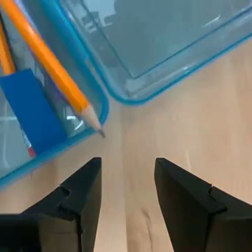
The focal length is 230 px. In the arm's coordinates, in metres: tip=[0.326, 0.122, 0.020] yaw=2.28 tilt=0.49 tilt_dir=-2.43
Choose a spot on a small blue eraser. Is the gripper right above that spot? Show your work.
Small blue eraser: at (30, 111)
Spot straight below the gripper: (126, 163)
Error right in the image: about -0.055 m
Error up in the image: about 0.030 m
Image right, in the arm's axes = (cos(yaw), sin(yaw)) = (cos(2.28), sin(2.28)) = (-0.651, 0.759)
Image up, in the arm's axes = (-sin(yaw), cos(yaw)) = (-0.759, -0.651)
Move = error right * image right + error up * image up = -0.055 * (-0.651, 0.759) + 0.030 * (-0.759, -0.651) = (0.013, -0.061) m
New position = tip + move = (0.326, 0.122) + (0.013, -0.061) = (0.339, 0.061) m
Length of the move = sqrt(0.013^2 + (-0.061)^2) = 0.062 m
Lined up (within 0.02 m)? 0.062 >= 0.02, so no
